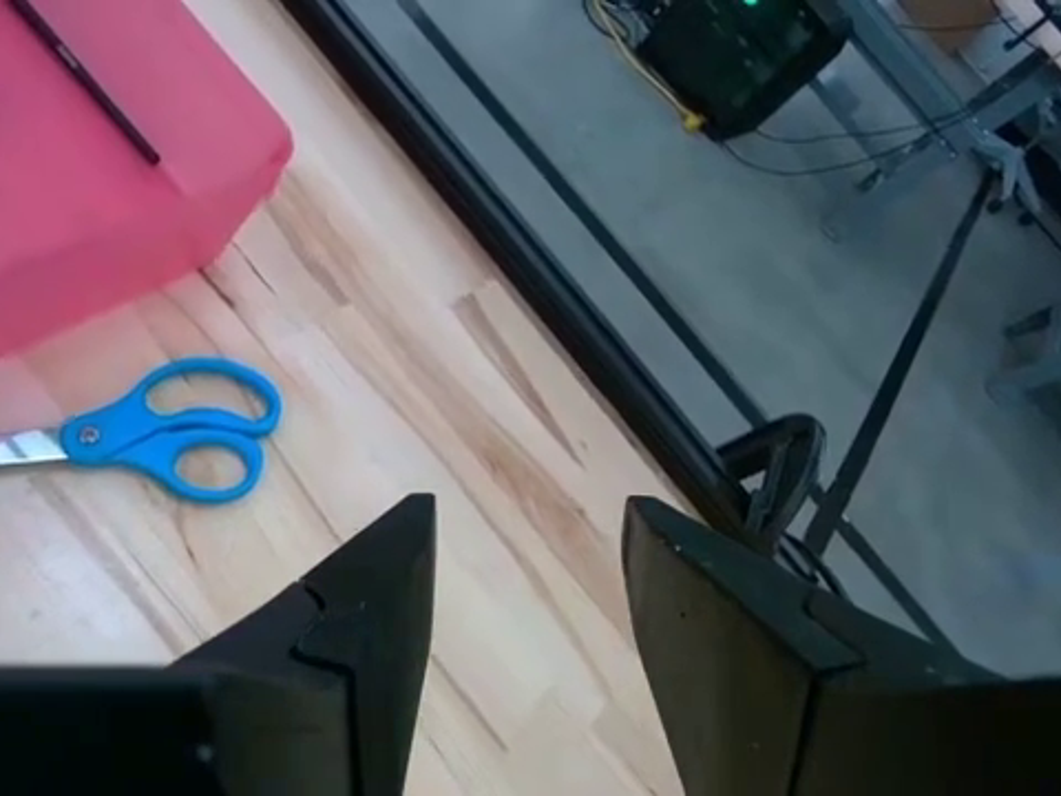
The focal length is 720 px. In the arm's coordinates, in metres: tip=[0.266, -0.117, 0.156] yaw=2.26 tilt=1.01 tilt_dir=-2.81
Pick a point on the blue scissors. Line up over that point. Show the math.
Blue scissors: at (113, 434)
Spot straight below the gripper: (246, 697)
Gap right in the picture: about -0.061 m
Gap up in the picture: about 0.080 m
Picture right, in the arm's axes = (cos(yaw), sin(yaw)) = (cos(2.26), sin(2.26)) = (-0.636, 0.772)
Picture up, in the arm's axes = (-sin(yaw), cos(yaw)) = (-0.772, -0.636)
Move = gap right * picture right + gap up * picture up = -0.061 * (-0.636, 0.772) + 0.080 * (-0.772, -0.636) = (-0.023, -0.098) m
New position = tip + move = (0.266, -0.117) + (-0.023, -0.098) = (0.243, -0.215) m
Length of the move = sqrt((-0.023)^2 + (-0.098)^2) = 0.101 m
Lined up before the move (within 0.02 m)? 0.101 >= 0.02, so no
